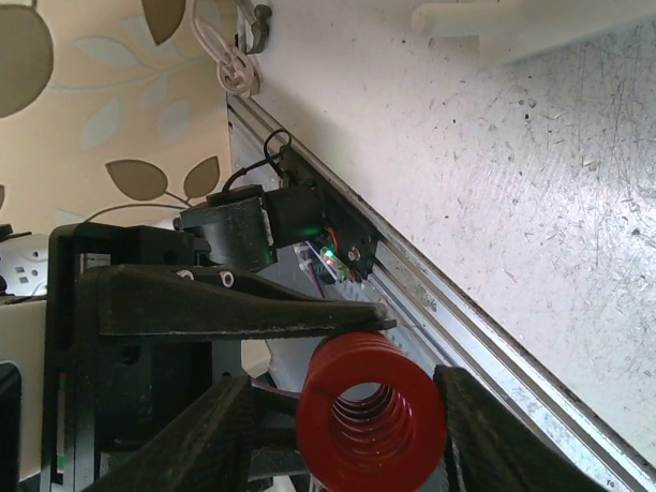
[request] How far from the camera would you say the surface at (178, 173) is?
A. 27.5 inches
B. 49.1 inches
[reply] A
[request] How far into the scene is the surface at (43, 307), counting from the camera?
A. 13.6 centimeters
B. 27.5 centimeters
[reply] A
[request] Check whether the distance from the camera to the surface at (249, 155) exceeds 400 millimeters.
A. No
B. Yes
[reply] B
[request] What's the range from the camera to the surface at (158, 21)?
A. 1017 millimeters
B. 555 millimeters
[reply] B
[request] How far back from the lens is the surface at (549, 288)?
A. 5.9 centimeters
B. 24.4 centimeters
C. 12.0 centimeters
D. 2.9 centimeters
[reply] B
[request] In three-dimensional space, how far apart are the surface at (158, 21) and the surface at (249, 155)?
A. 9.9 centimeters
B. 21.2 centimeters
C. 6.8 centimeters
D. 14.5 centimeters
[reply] B
